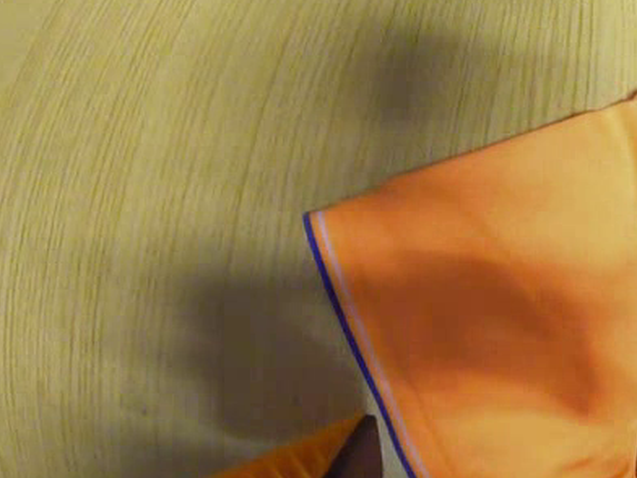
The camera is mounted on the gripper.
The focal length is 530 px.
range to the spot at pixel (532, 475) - 14.6 cm.
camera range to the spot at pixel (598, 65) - 16.6 cm.
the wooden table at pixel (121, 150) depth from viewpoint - 18.1 cm.
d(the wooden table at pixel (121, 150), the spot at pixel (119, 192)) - 1.7 cm.
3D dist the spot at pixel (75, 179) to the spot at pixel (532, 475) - 19.8 cm.
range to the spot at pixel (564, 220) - 15.8 cm.
